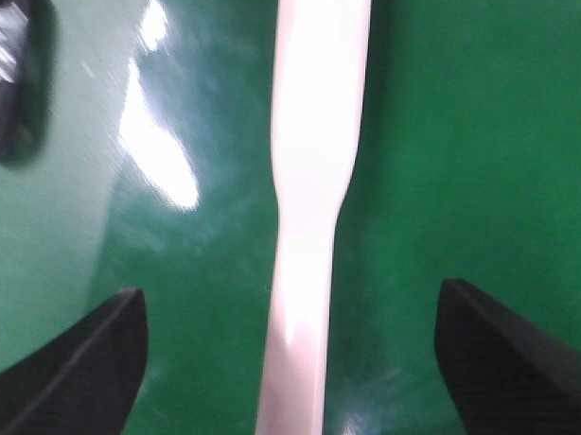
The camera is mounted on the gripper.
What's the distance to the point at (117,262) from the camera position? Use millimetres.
257mm
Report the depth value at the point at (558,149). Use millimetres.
251mm
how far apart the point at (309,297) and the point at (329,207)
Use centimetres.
3.8cm
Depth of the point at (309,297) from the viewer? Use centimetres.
18.6cm
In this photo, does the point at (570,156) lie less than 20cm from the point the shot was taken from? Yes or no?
no
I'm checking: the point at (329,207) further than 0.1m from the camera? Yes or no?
yes
